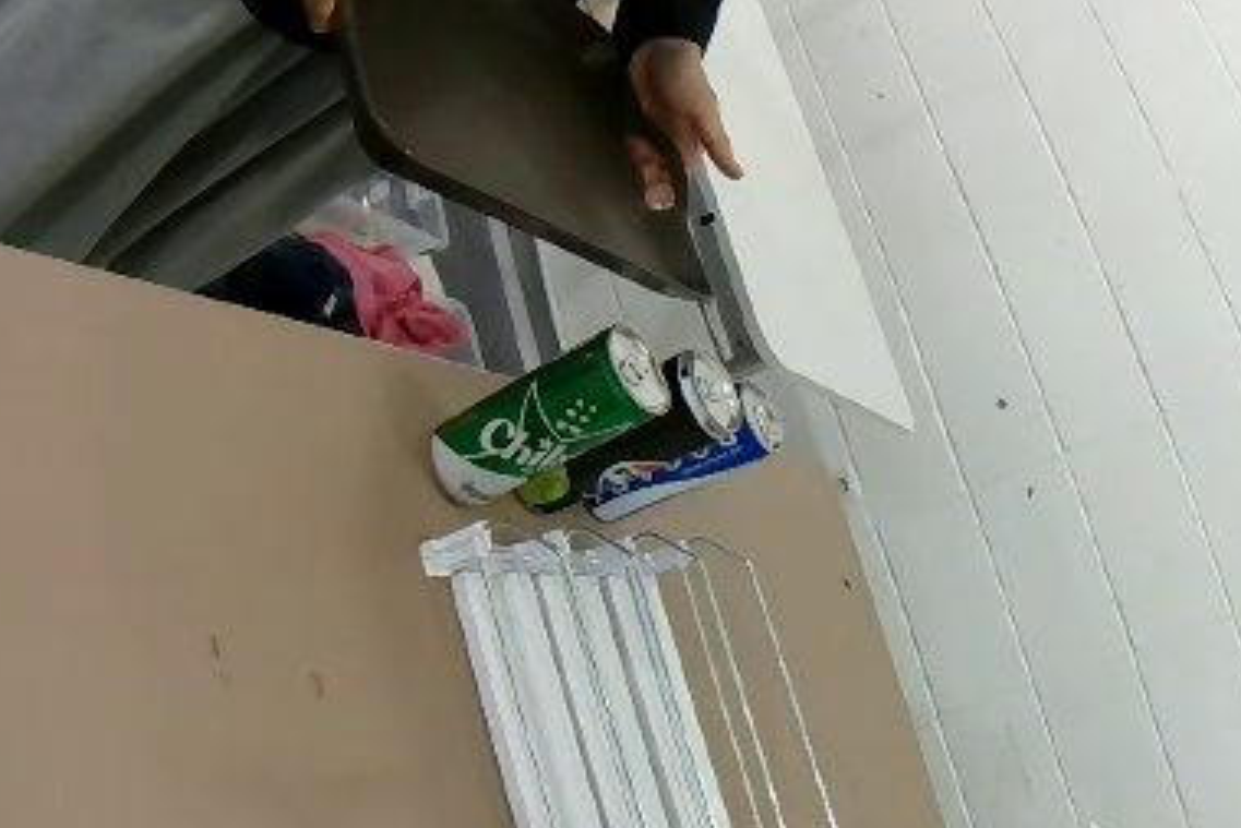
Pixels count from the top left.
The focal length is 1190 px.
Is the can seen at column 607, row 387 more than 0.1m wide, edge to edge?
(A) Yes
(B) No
B

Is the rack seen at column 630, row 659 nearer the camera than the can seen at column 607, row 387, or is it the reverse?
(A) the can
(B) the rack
A

